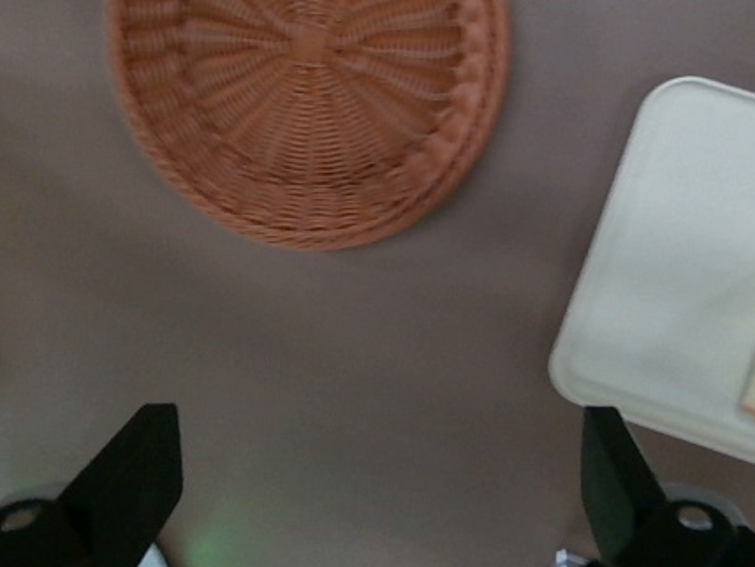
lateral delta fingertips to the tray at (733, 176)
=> Something like 8.9 in right.
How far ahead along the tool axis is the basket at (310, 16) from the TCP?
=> Looks like 14.4 in.
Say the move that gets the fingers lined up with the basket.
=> Approximately 3.1 in left and 4.9 in up.
